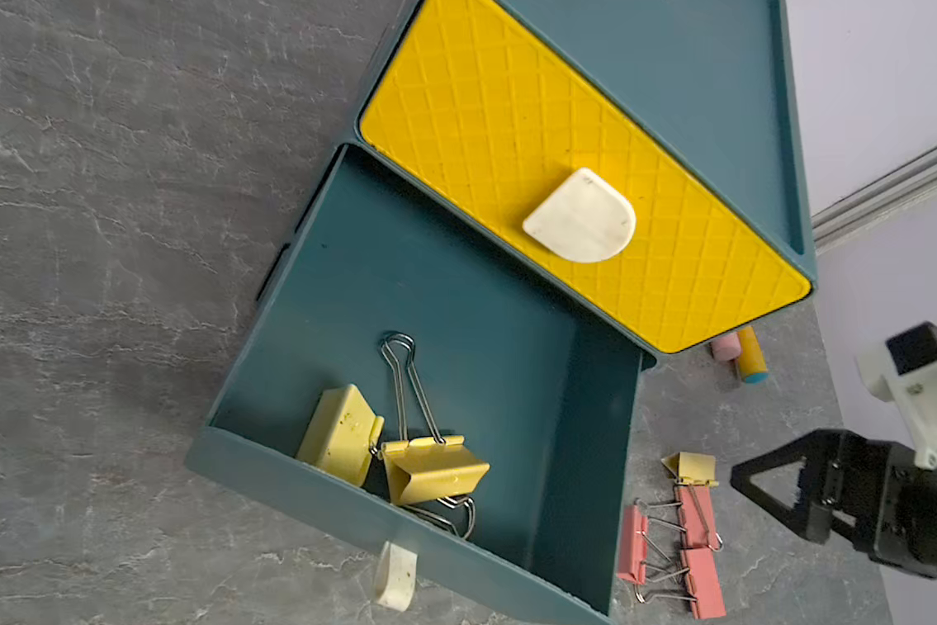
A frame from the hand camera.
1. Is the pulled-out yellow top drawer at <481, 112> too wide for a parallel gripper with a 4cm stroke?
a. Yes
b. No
a
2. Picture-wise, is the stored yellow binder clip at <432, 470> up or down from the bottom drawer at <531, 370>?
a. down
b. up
a
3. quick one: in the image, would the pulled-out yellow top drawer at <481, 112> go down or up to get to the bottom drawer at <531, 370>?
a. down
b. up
a
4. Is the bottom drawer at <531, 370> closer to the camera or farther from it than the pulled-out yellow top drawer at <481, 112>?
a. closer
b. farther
b
